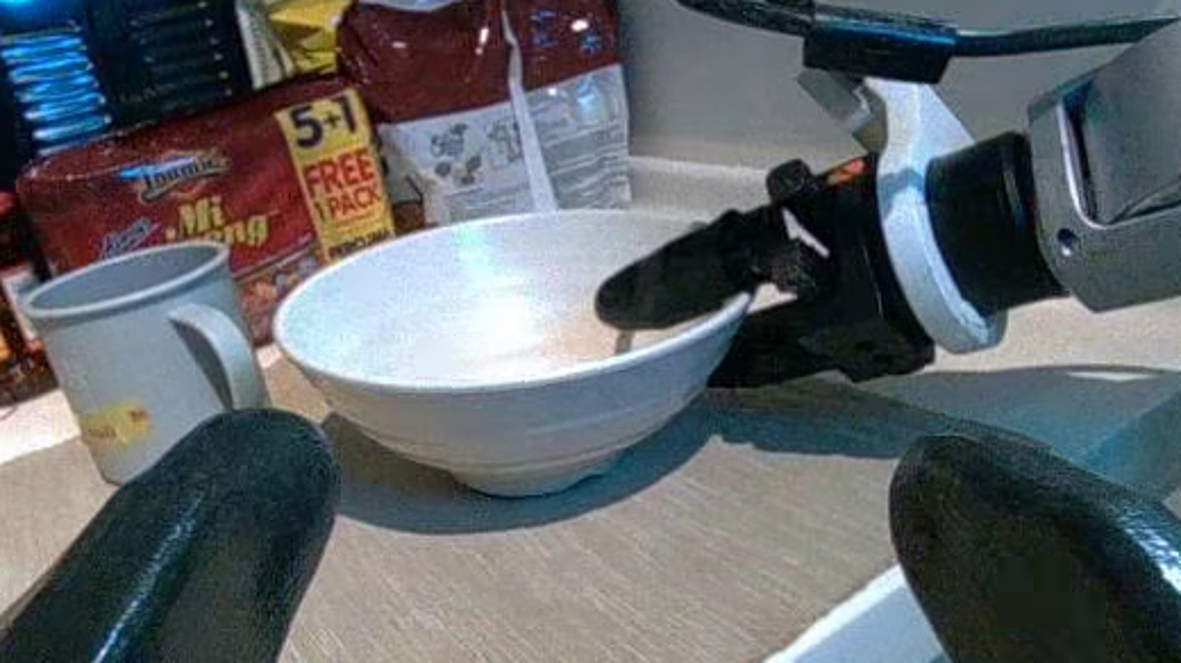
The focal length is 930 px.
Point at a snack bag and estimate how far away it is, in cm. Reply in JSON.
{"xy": [491, 85], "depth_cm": 50.6}
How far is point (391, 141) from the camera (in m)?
0.508
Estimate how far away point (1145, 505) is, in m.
0.074
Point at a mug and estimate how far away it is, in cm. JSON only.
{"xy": [144, 339], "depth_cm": 32.6}
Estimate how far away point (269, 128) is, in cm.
46.9
